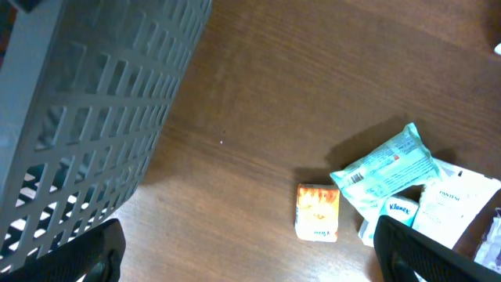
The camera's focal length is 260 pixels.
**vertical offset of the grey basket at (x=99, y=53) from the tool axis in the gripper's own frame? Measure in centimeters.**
Shift 5.2cm up.

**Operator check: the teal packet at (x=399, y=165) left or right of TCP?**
I'd say right.

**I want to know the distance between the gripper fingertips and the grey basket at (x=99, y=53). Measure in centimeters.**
roughly 14.6cm

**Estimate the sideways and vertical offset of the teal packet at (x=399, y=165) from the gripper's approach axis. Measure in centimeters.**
Move the gripper 18.6cm right and 9.4cm down.

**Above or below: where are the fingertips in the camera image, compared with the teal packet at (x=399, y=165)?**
In the camera image, the fingertips are below the teal packet at (x=399, y=165).

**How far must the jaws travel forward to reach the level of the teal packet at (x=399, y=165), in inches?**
Still 7.9in.

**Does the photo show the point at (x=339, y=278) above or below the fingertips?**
The point at (x=339, y=278) appears below the fingertips in the photo.

